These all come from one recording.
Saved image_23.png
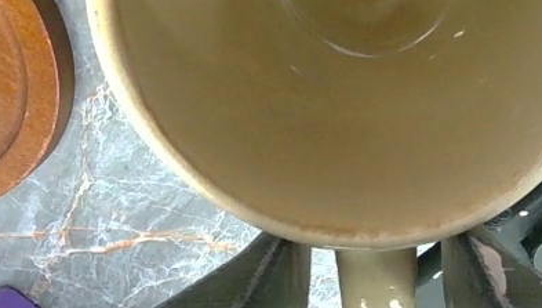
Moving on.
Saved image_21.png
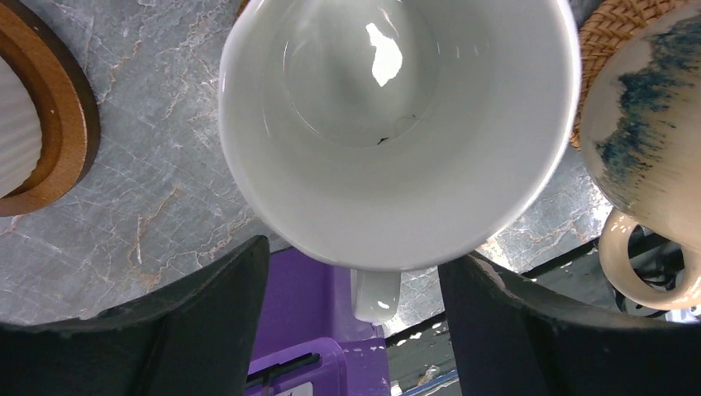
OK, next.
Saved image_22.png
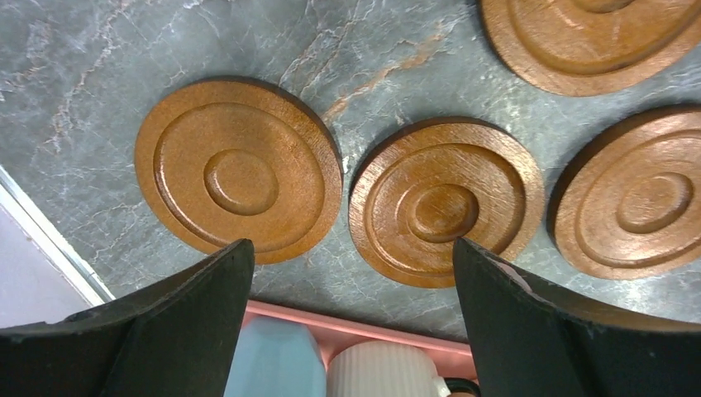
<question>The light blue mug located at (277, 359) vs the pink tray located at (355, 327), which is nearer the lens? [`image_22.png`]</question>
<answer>the light blue mug</answer>
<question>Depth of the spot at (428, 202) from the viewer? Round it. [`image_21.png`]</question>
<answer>0.12 m</answer>
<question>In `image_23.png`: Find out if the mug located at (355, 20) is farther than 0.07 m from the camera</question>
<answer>yes</answer>
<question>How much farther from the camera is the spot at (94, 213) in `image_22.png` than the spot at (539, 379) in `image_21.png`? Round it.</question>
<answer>0.15 m</answer>
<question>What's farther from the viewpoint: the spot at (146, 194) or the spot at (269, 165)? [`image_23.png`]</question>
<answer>the spot at (146, 194)</answer>
